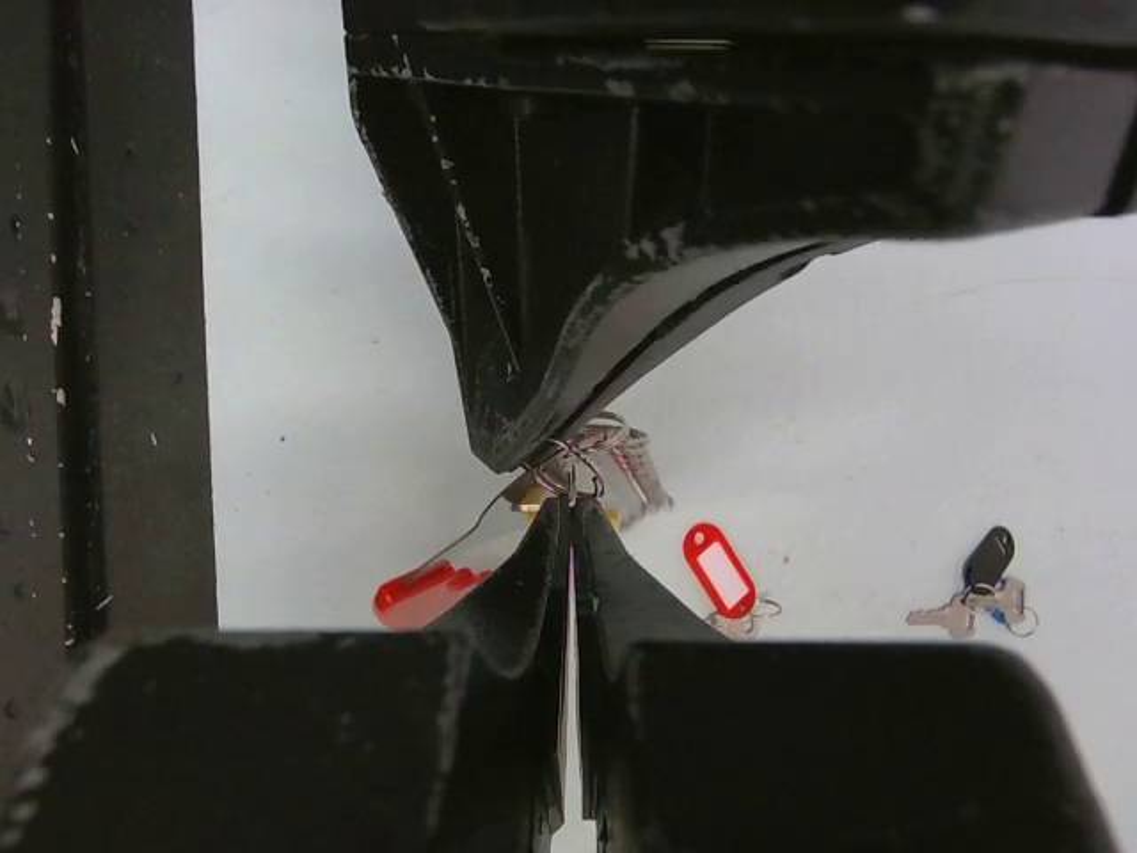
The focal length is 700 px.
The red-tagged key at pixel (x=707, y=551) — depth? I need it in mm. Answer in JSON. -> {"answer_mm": 316}
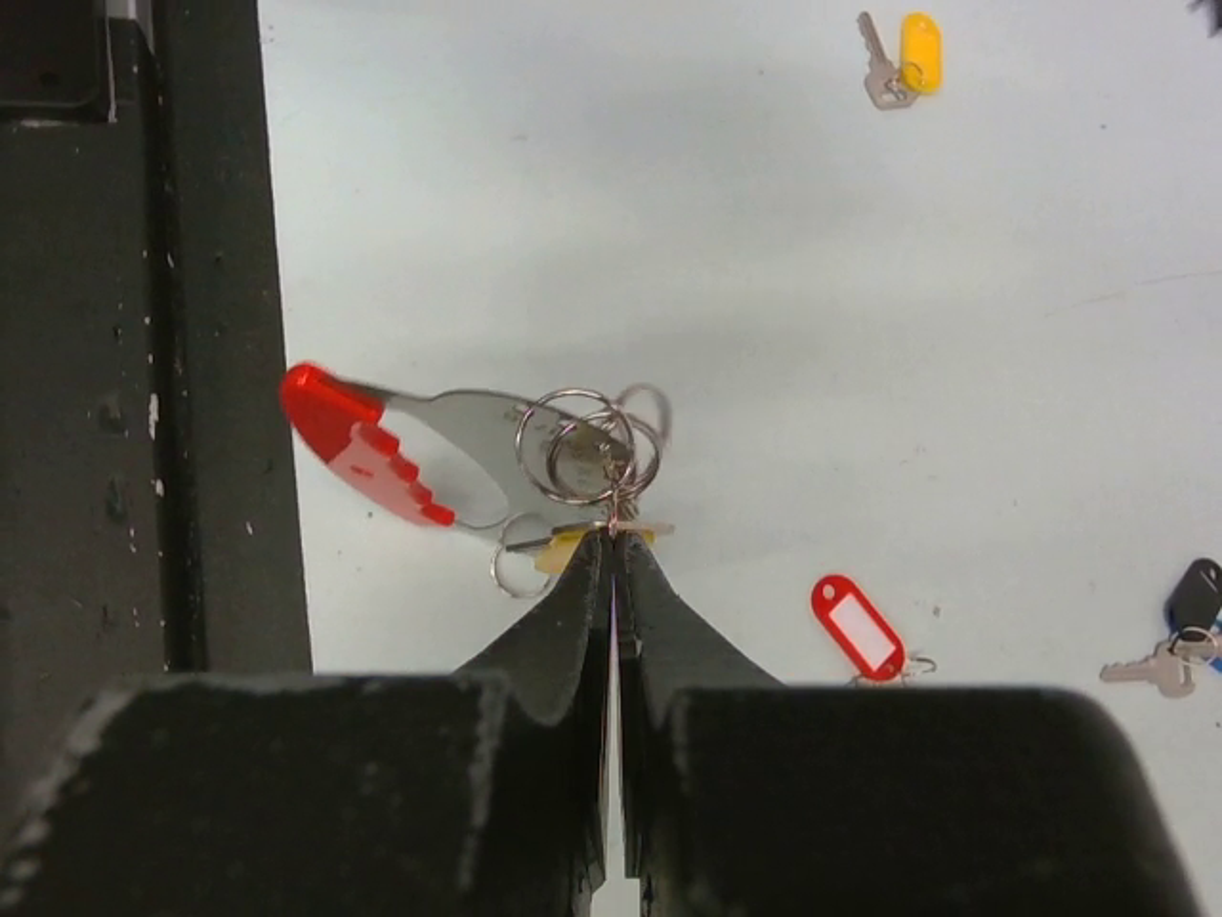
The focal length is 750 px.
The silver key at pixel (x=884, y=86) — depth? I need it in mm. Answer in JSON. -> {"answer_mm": 363}
